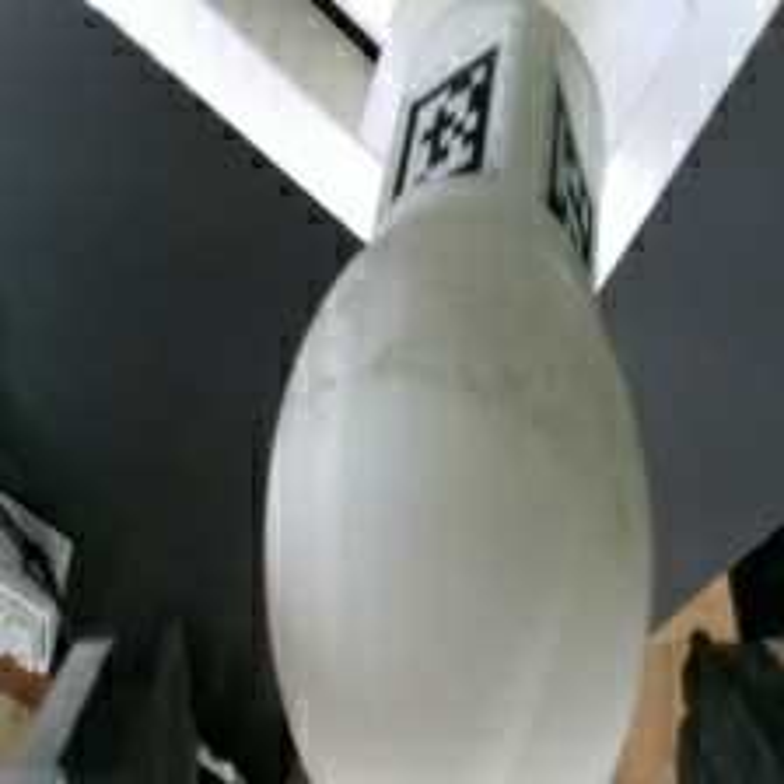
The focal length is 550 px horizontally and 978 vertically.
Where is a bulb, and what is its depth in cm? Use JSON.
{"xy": [460, 519], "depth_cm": 6.7}
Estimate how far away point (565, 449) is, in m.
0.07
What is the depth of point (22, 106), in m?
0.23
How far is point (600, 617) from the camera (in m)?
0.07
